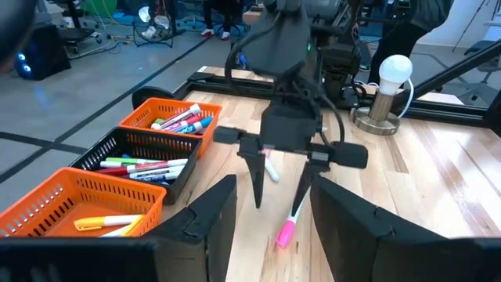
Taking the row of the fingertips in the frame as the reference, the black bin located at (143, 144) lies above it.
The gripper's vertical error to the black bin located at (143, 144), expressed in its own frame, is 0.092 m down.
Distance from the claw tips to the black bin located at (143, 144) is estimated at 0.371 m.
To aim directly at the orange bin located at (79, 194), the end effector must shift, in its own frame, down.
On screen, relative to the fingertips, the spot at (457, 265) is lower.
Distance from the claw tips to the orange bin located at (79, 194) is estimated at 0.344 m.
